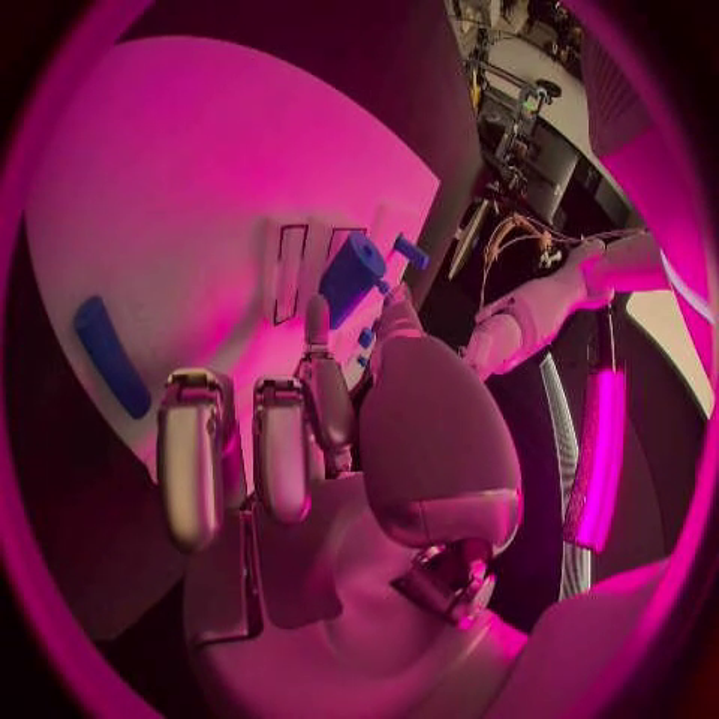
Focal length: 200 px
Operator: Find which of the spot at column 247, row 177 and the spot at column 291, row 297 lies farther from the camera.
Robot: The spot at column 291, row 297.
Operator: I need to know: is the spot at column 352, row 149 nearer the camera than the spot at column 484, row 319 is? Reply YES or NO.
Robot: YES.
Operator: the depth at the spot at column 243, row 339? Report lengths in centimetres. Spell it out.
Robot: Thirteen centimetres.
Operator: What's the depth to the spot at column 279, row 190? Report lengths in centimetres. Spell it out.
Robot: Nine centimetres.
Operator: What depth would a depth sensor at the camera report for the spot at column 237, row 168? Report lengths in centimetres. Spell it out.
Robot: Seven centimetres.
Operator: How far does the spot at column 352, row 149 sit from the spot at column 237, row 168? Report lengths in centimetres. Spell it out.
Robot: Eight centimetres.
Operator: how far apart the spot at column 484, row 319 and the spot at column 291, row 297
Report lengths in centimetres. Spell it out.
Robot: Thirty-six centimetres.
